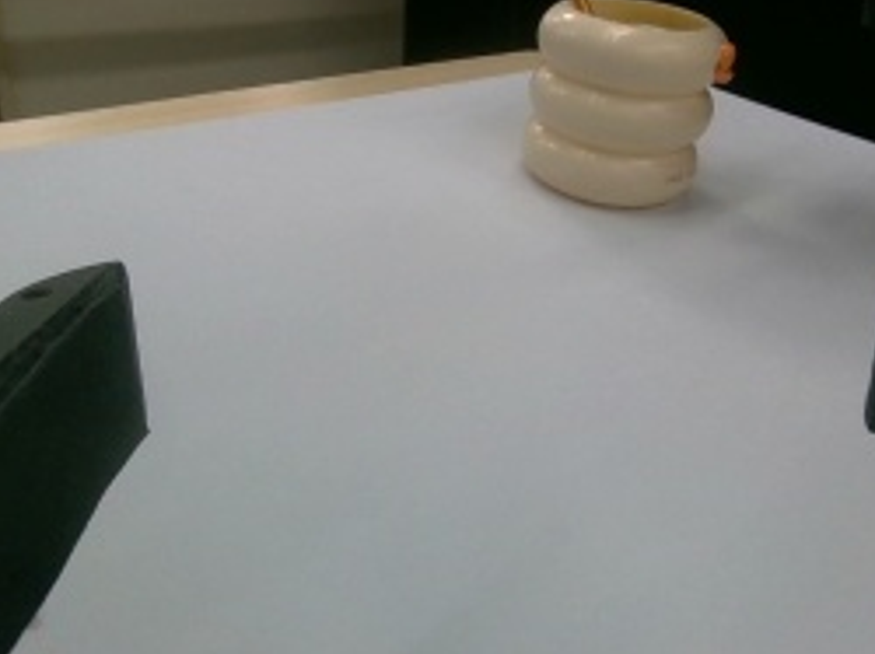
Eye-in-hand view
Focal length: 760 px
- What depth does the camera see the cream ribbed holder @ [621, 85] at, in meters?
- 0.387 meters, roughly.
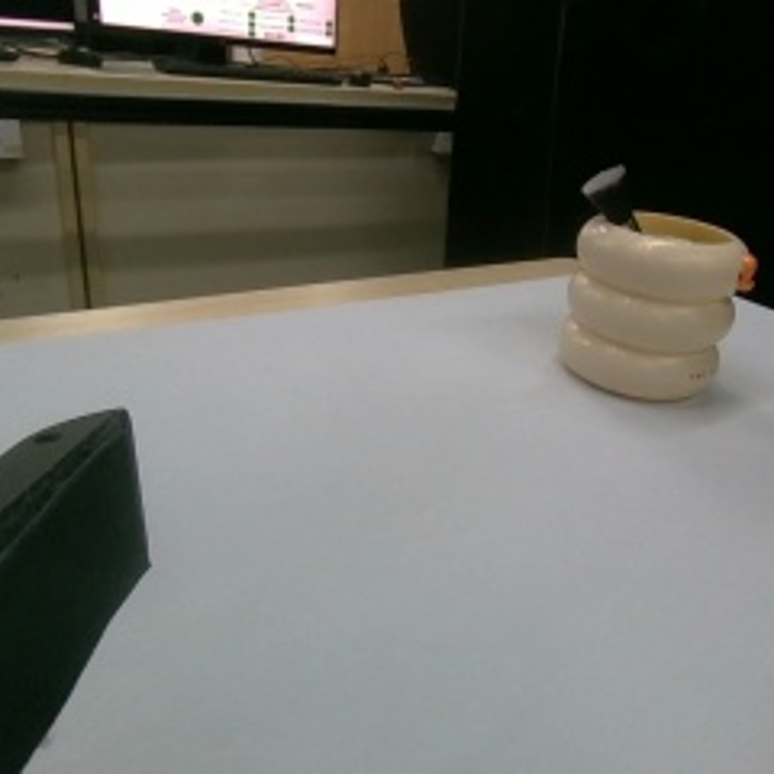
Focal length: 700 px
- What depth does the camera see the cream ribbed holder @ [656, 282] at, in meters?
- 0.397 meters, roughly.
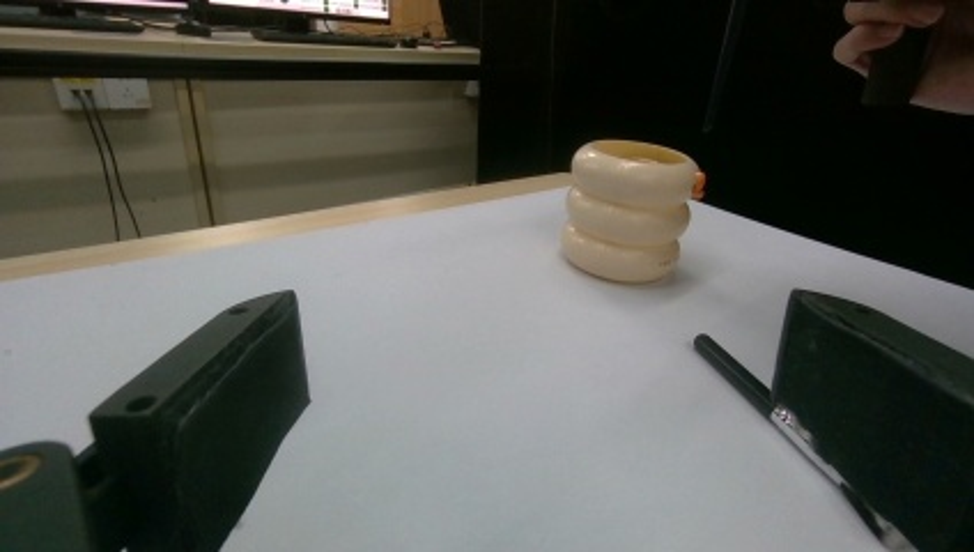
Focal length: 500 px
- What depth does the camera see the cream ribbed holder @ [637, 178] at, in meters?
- 0.367 meters, roughly.
